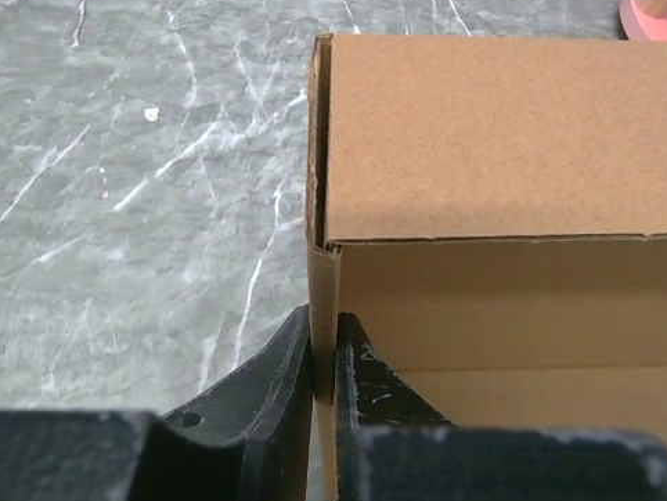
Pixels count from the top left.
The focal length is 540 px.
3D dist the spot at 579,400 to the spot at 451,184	21.2 cm
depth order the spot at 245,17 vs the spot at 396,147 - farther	the spot at 245,17
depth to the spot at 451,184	9.8 cm
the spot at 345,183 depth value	9.7 cm
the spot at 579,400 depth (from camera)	26.3 cm
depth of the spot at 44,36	32.7 cm
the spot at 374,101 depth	10.9 cm
